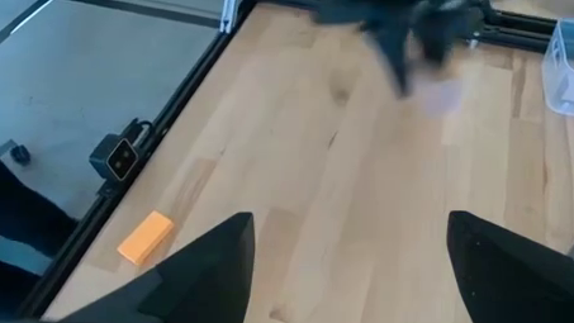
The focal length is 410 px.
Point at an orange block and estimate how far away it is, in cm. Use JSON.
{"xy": [140, 242], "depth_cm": 48.7}
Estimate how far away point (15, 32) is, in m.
2.16
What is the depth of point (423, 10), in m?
0.35
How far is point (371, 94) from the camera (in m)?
0.64
